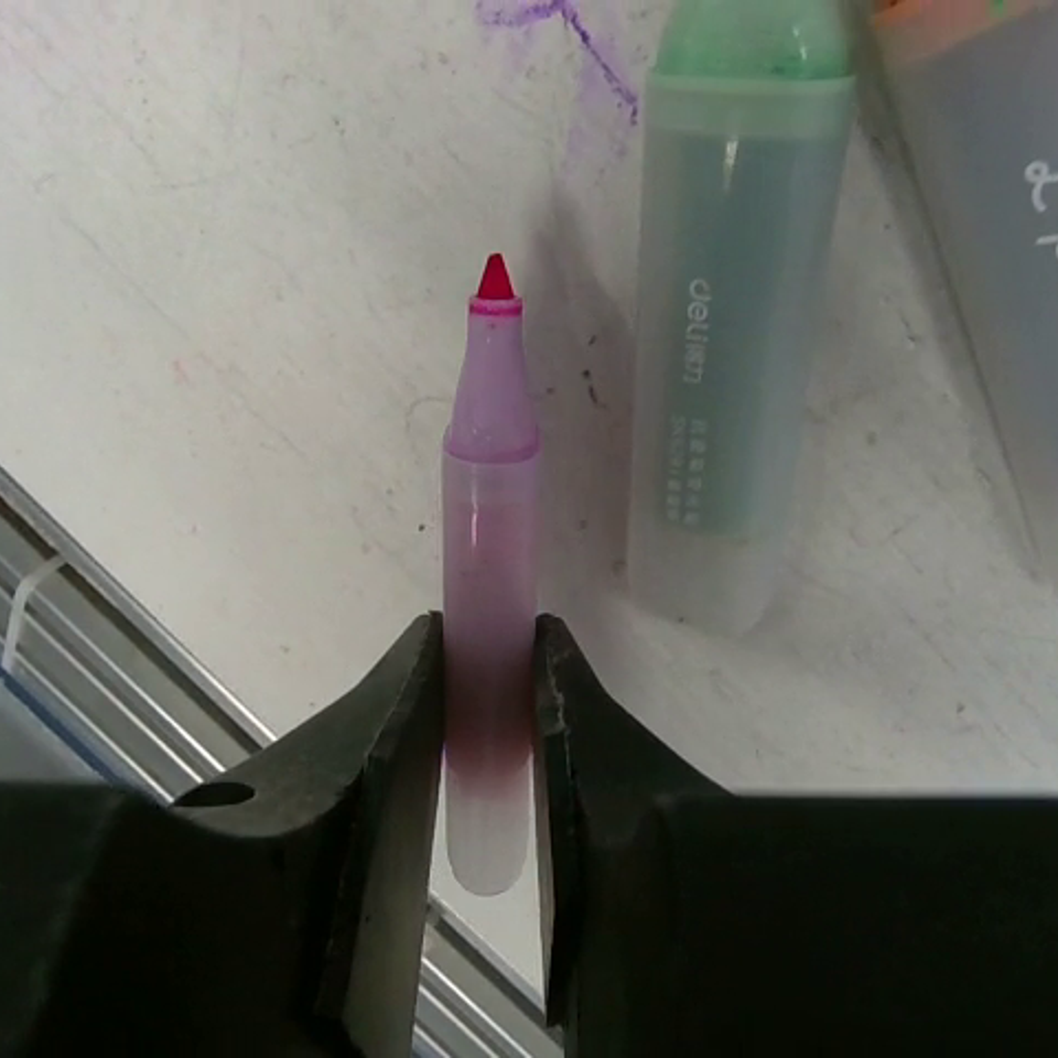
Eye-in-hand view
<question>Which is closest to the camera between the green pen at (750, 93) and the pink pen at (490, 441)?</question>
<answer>the green pen</answer>
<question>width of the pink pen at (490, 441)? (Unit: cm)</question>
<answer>approx. 1.3 centimeters</answer>
